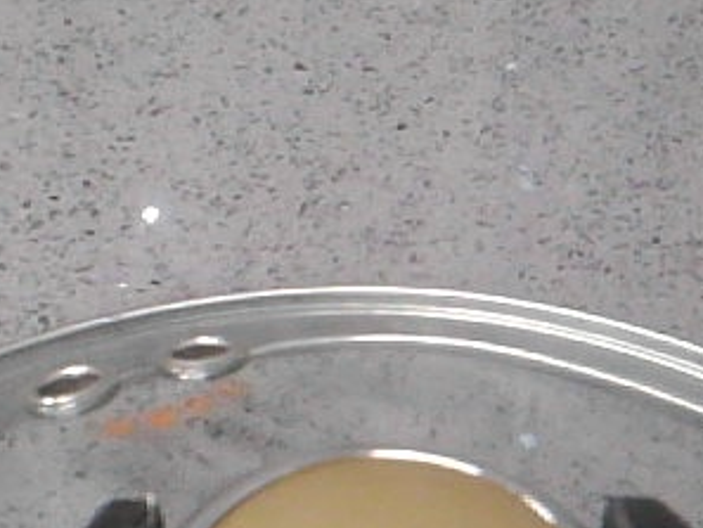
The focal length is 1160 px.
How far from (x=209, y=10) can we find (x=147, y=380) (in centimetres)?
12.1

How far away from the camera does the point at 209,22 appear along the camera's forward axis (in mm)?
310

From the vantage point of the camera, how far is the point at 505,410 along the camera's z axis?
0.753 ft

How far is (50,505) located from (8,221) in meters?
0.074

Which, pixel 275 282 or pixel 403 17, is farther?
pixel 403 17

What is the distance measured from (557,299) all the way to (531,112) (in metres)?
0.060

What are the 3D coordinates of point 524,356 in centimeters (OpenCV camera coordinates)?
(3.6, 1.9, 23.8)

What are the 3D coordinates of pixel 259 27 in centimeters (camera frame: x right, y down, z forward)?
(-2.4, -6.2, 30.9)

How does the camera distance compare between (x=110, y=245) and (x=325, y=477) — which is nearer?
(x=325, y=477)

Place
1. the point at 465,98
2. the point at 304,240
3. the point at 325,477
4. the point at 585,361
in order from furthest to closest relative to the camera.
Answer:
the point at 465,98 > the point at 304,240 > the point at 585,361 > the point at 325,477

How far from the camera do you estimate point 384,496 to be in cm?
9.9

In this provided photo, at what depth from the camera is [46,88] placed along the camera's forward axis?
0.291 m

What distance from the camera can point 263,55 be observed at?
30.1cm

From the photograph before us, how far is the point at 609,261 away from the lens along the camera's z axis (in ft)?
0.843

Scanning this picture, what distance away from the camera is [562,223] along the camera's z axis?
26.4 centimetres

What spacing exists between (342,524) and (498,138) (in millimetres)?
197

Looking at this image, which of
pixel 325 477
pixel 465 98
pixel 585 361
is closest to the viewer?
pixel 325 477

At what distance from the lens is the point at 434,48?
0.304 metres

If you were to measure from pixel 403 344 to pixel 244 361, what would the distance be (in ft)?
0.107

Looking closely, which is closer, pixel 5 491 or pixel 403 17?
pixel 5 491

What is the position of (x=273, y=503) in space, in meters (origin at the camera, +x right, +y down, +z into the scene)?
(-0.007, 0.020, 0.098)

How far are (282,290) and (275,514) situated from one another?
0.491ft

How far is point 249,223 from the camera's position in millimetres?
263
